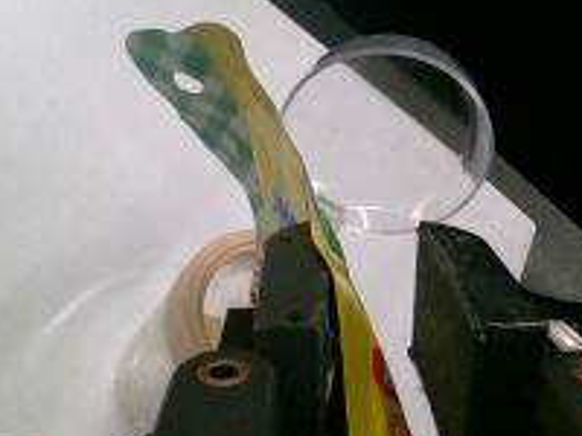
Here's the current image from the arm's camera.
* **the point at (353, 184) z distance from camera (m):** 0.26
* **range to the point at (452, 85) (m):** 0.22
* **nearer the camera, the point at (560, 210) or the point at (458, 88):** point at (458, 88)
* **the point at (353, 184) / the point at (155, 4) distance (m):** 0.24
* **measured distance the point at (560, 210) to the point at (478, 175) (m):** 1.30
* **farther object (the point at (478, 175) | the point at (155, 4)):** point at (155, 4)
